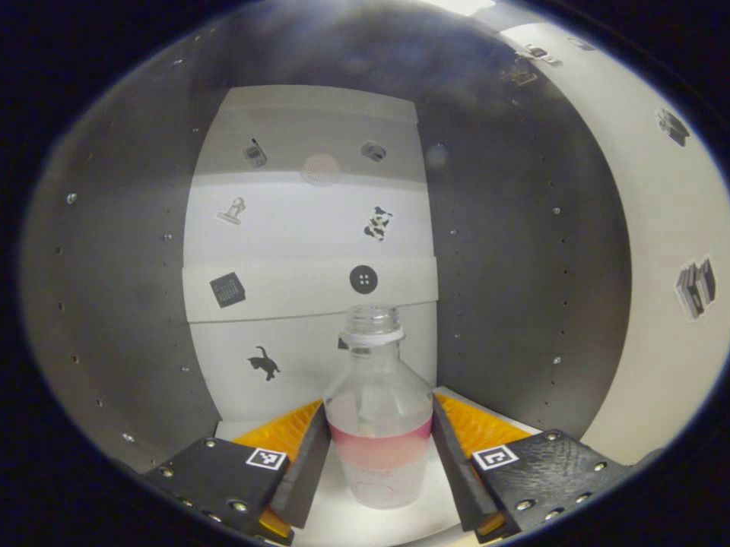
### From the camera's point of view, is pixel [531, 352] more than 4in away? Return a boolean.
false

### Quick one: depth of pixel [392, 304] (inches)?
4.4in.

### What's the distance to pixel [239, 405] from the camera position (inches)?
Its depth is about 3.3in.

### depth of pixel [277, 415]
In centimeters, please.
It's about 9.0cm away.

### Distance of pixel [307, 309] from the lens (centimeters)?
9.7cm or so.

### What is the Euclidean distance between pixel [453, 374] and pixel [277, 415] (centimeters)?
It comes to 9.1cm.

